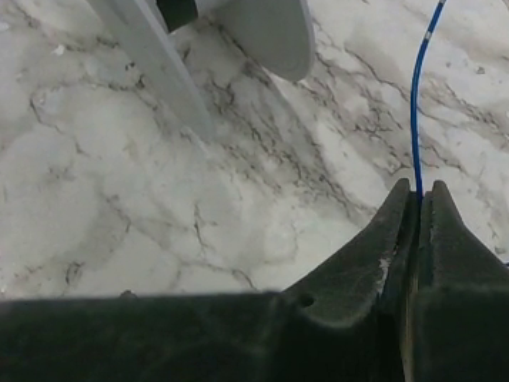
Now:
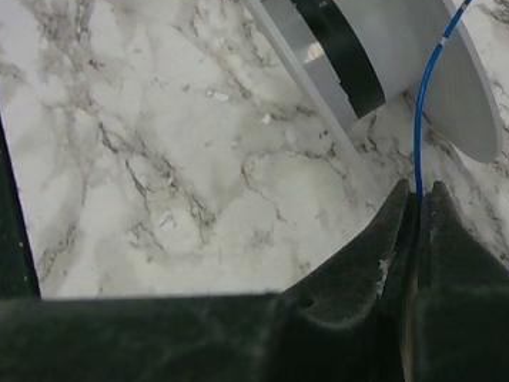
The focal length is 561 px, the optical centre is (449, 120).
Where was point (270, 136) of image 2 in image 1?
[64, 67]
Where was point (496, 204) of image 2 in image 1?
[315, 131]
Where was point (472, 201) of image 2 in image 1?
[291, 129]
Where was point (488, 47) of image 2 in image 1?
out of view
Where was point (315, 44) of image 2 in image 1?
out of view
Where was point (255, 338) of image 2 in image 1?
on the gripper
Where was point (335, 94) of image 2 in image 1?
[147, 4]
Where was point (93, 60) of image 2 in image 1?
out of view
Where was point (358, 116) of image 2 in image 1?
[172, 32]
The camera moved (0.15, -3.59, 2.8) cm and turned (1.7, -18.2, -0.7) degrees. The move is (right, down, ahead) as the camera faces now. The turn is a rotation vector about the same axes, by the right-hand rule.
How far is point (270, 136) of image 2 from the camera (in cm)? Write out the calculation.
Same point in image 1: (64, 67)
Lens distortion: too large to triangulate
Estimated depth ≈ 39.7 cm
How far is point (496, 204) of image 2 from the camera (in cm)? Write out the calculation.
Same point in image 1: (315, 131)
Lens distortion: small
Corrected for the turn = (315, 131) rotated by (-1.7, 18.2, 0.7) degrees = (496, 147)
Disparity in y = 147 - 204 = -57 px
Pixels from centre = 147 - 120 = 27 px
Depth = (focal length × move down - pixels from centre × move ahead) / disparity = (561 × (-3.59) - 27 × 2.8) / (-57) = (-2013.99 - 75.6) / (-57) = -2089.59 / (-57) = 36.7 cm
